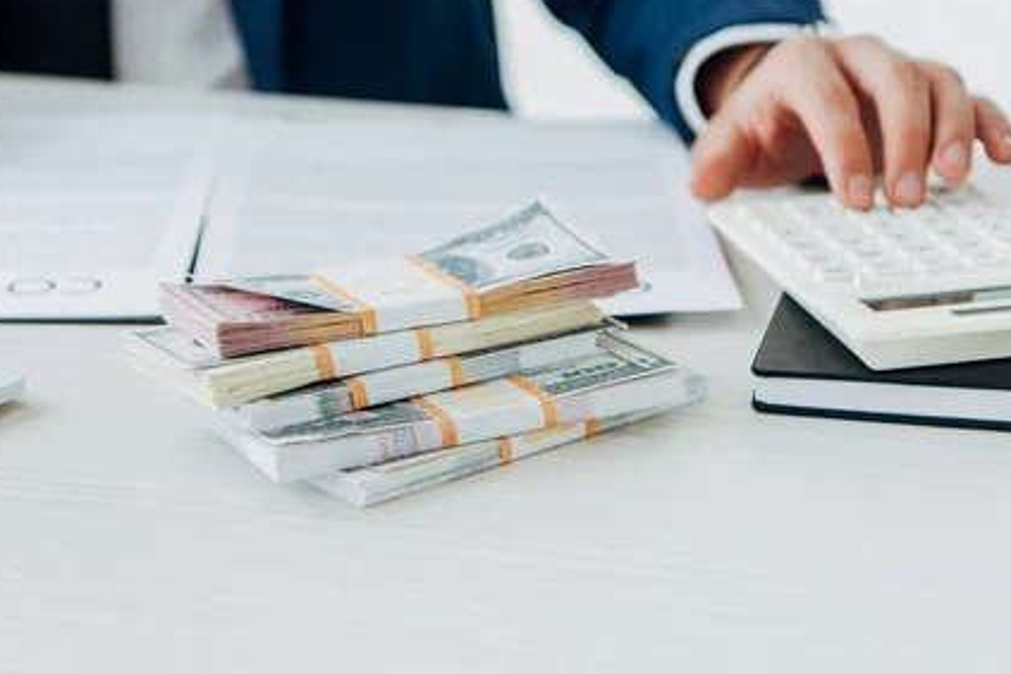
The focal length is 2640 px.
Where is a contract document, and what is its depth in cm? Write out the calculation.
Position in the image: (460, 192)
Opposite edges: (216, 187), (703, 216)
Span in pixels = √((703 - 216)² + (216 - 187)²) = 488 px
Physical span ≈ 19.9 cm
Distance = focal length × physical span / span in pixels = 2640 × 19.9 / 488 = 107.7 cm
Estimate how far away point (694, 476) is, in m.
0.844
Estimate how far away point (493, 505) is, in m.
0.826
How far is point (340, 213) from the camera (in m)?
1.042
